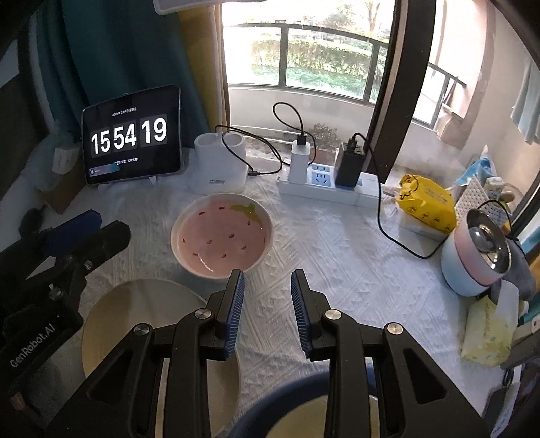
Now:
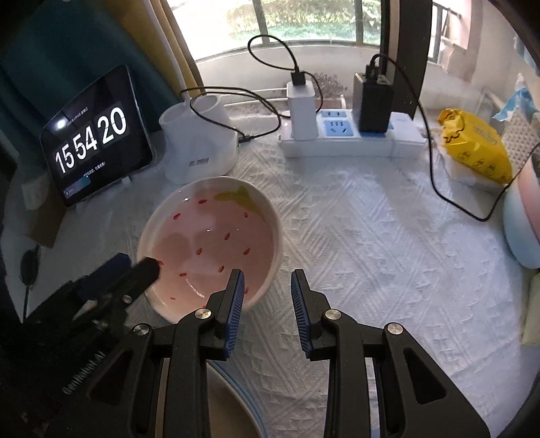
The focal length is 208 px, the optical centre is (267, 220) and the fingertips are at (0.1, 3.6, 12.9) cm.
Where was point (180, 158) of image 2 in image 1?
[203, 175]
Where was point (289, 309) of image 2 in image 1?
[267, 290]
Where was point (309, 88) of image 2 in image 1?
[307, 148]
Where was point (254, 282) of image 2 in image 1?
[244, 268]
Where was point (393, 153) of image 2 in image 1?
[357, 202]
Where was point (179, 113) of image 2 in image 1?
[211, 140]
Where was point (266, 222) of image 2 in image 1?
[263, 231]
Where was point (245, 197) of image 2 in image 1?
[252, 211]
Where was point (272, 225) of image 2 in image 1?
[267, 233]
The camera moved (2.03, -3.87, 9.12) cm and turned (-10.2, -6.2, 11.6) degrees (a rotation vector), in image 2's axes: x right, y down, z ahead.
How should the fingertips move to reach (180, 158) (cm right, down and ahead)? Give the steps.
Same point in image 1: (203, 175)
Lens distortion: too large to triangulate
Estimated depth ≈ 26.3 cm
Right of the camera ≈ -12.1 cm
Down from the camera ≈ -8.6 cm
Offset = (right, down, depth) − fingertips = (-12.1, -8.6, 26.3) − (0.1, 3.6, 12.9) = (-12.2, -12.2, 13.4) cm
Between the fingers? no
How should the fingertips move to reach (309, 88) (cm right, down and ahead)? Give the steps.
Same point in image 1: (307, 148)
Lens distortion: too large to triangulate
Estimated depth ≈ 18.1 cm
Right of the camera ≈ 4.4 cm
Down from the camera ≈ -13.6 cm
Offset = (right, down, depth) − fingertips = (4.4, -13.6, 18.1) − (0.1, 3.6, 12.9) = (4.3, -17.2, 5.2) cm
Between the fingers? no
